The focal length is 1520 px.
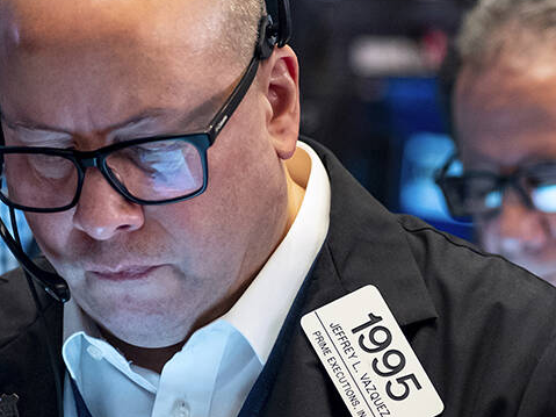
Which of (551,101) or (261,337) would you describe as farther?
(551,101)

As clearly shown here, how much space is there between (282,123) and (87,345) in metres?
0.33

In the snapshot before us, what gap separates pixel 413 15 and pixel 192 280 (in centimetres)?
424

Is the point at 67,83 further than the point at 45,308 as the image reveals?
No

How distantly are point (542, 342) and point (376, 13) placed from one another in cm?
417

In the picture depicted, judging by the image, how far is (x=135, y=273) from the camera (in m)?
1.57

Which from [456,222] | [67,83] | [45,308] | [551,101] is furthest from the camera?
[456,222]

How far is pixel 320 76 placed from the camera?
4.84 m

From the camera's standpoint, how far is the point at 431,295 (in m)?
1.65

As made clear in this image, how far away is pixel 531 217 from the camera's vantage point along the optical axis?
2.27 m

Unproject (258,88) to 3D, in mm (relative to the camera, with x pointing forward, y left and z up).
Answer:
(1594, 20, 124)

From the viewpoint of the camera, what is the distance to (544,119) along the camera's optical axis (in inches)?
89.3

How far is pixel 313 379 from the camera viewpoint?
160 centimetres

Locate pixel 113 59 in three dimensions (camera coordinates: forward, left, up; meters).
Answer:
(1.49, 0.16, 0.14)

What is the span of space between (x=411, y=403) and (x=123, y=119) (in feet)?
1.35

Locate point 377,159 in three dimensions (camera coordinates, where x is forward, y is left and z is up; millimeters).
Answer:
(5354, -351, 172)

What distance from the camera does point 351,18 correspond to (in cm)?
564

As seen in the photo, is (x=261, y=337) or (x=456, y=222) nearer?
(x=261, y=337)

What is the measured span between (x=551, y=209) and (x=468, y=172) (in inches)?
5.6

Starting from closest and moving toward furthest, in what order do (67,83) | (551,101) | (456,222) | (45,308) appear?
1. (67,83)
2. (45,308)
3. (551,101)
4. (456,222)

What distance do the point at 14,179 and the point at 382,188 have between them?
3.71 m

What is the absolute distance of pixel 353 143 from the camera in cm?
519

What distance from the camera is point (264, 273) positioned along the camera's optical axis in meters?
1.64
